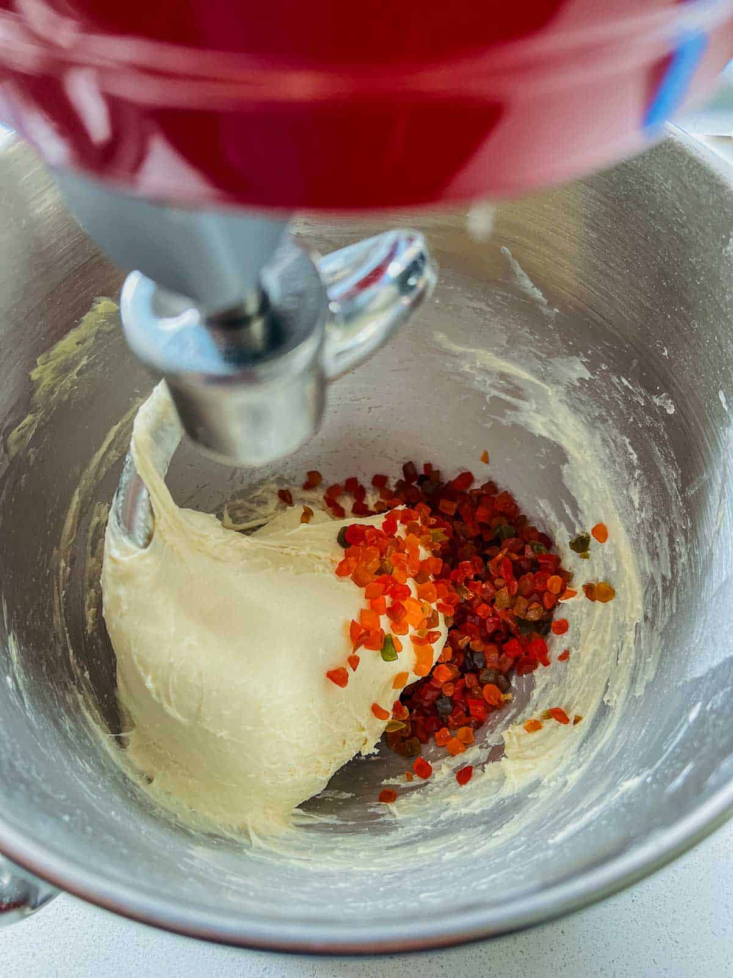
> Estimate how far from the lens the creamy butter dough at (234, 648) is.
Around 38.1 centimetres.
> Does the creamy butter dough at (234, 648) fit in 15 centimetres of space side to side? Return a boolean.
true
